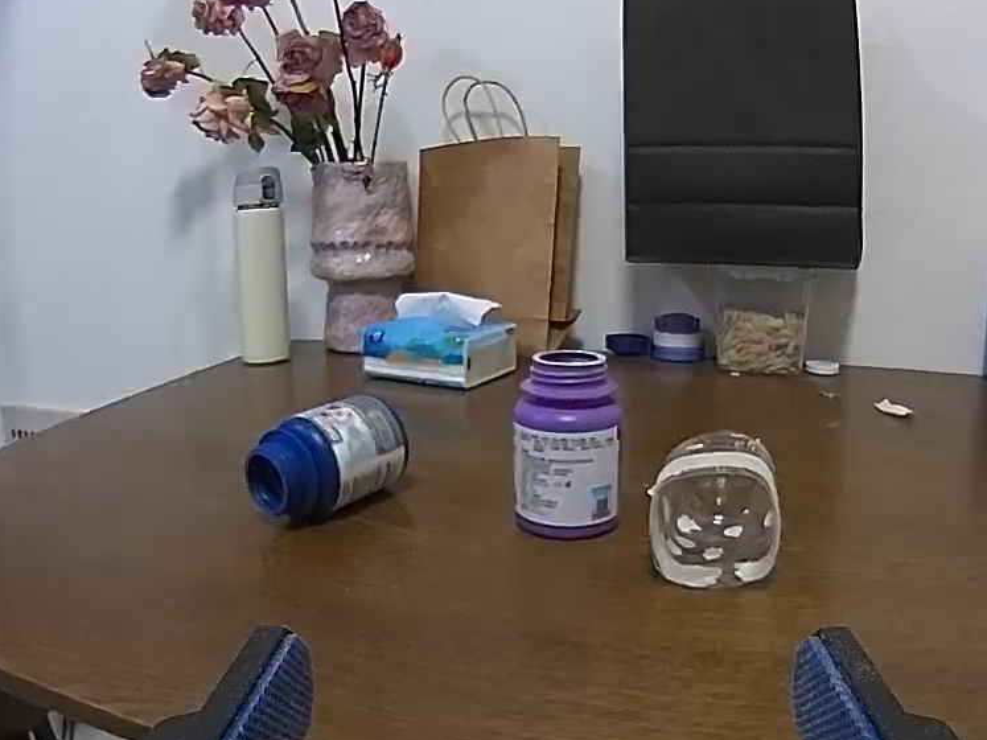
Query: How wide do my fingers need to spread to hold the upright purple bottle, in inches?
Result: Around 2.4 in
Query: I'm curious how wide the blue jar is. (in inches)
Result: Around 2.5 in
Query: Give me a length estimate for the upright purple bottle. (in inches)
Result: Around 4.2 in
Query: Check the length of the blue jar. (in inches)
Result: Around 4.3 in
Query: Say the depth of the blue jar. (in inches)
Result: Around 18.5 in
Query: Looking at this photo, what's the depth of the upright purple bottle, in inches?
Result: Around 17.5 in
